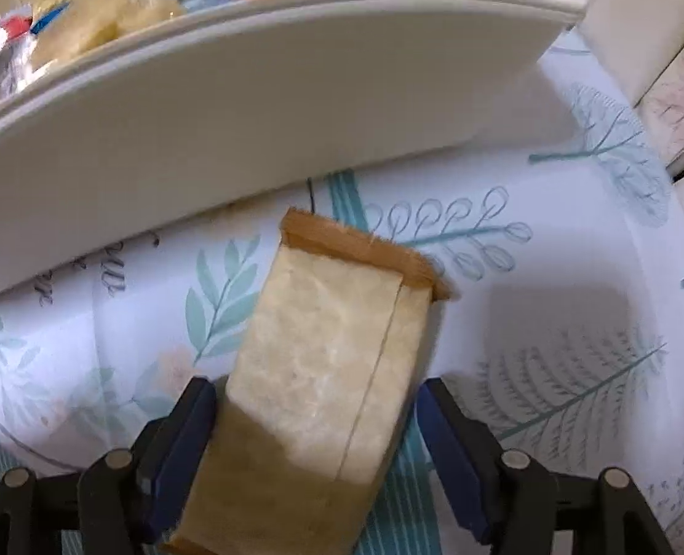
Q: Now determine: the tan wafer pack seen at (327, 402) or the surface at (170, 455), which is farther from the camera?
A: the tan wafer pack seen at (327, 402)
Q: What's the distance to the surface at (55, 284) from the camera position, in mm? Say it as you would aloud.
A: one hundred twenty-three millimetres
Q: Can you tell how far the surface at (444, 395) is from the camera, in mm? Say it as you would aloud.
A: one hundred four millimetres
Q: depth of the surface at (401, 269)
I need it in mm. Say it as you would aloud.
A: one hundred twenty millimetres
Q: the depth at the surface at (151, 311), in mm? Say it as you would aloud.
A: one hundred twenty-three millimetres
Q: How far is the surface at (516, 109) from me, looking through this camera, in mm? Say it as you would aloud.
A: one hundred sixty millimetres
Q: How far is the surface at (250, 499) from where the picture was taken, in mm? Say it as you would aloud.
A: one hundred one millimetres
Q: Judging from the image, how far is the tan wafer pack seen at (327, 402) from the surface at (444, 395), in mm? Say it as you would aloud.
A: thirty-five millimetres
